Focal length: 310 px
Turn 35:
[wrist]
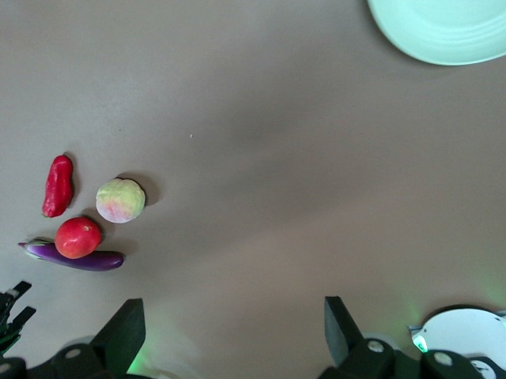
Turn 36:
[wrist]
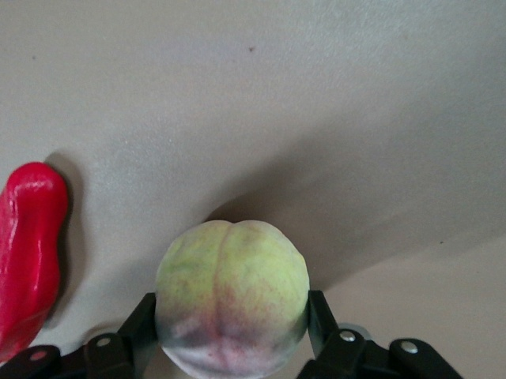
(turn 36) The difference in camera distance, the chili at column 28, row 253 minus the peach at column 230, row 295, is 3.8 cm.
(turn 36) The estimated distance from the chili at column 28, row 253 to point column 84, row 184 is 4.5 cm.
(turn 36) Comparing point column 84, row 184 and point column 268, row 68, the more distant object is point column 84, row 184.
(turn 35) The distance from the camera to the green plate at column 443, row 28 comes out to 34.1 cm.
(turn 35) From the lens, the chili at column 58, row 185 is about 53.4 cm away.
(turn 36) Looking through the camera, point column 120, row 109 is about 15.9 cm away.
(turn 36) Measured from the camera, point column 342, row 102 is 14.8 cm away.
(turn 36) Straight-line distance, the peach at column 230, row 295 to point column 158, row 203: 7.6 cm.
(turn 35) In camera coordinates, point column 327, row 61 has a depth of 38.6 cm.
